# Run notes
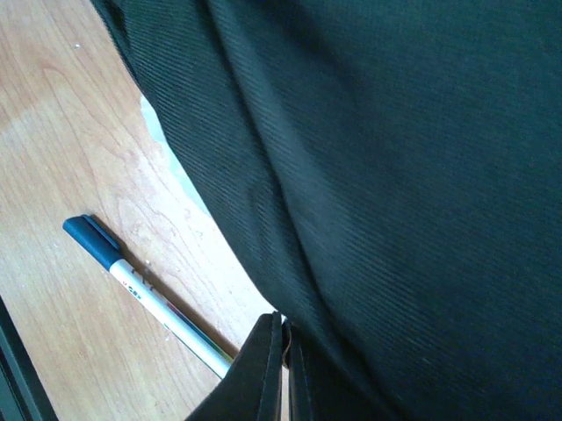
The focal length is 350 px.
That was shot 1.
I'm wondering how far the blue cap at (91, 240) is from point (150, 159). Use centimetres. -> About 5.8 centimeters, straight-line.
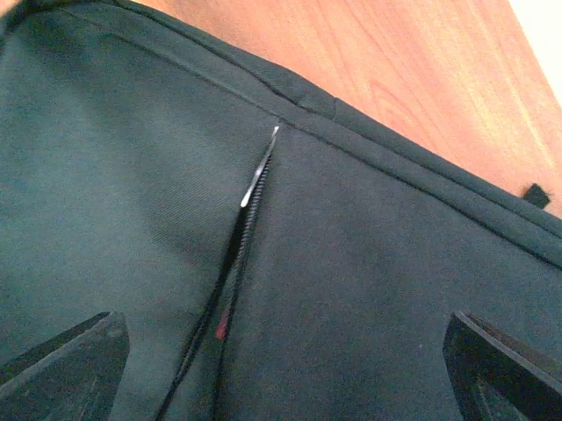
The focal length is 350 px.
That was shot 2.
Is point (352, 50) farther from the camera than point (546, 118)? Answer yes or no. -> no
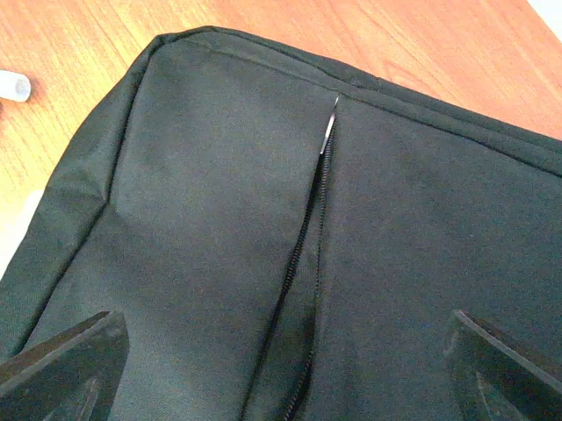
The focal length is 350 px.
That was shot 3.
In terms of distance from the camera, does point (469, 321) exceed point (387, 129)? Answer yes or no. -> no
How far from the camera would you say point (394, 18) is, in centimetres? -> 33.9 centimeters from the camera.
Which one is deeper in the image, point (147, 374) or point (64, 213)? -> That would be point (64, 213).
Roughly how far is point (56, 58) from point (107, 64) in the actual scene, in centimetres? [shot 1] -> Around 4.0 centimeters.
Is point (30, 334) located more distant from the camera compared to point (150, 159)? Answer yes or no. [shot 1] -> yes
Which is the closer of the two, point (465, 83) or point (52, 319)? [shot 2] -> Point (52, 319) is in front.
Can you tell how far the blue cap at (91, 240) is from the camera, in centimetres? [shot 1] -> It's about 19.3 centimeters away.
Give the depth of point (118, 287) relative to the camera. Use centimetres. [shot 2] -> 13.1 centimeters.
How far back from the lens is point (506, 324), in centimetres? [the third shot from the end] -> Around 8.5 centimeters.
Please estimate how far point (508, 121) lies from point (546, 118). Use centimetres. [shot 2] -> It's about 5.2 centimeters.
